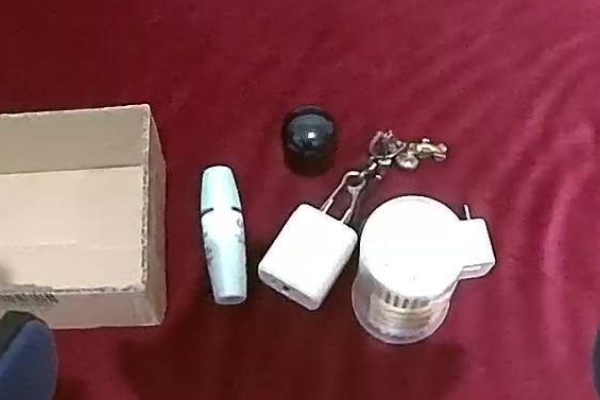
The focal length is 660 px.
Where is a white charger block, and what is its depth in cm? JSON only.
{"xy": [305, 256], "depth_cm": 37.9}
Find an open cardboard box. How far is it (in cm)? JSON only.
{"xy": [2, 219], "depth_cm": 39.9}
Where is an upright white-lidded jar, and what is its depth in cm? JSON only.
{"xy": [406, 266], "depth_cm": 32.0}
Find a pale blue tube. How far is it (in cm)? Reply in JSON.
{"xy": [224, 233], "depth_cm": 38.8}
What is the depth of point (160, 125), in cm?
45.0
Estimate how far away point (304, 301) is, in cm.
37.6
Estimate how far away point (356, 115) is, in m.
0.460
